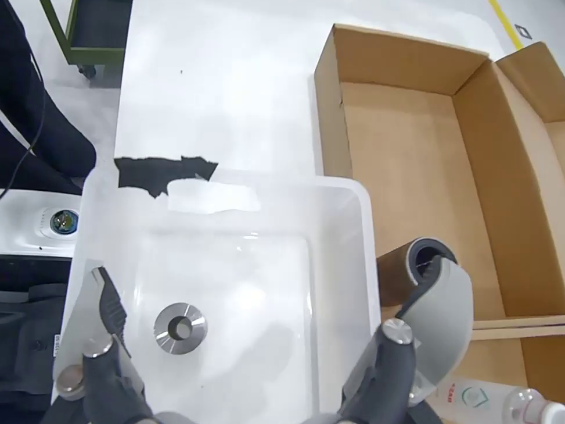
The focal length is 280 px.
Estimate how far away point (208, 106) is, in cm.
32.5
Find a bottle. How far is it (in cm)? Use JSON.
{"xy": [515, 414], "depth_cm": 17.3}
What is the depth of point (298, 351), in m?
0.26
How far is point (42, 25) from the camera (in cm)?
104.3
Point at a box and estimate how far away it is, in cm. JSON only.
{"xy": [477, 154], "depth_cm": 33.6}
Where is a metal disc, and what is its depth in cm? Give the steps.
Pixel: (180, 329)
Edge pixels: (162, 311), (197, 346)
Apparent size = sqrt((197 - 162)**2 + (346 - 311)**2) = 49 px
Physical size ~ 3.8 cm
Depth = focal length * physical size / apparent size = 280 * 3.8 / 49 = 21.7 cm
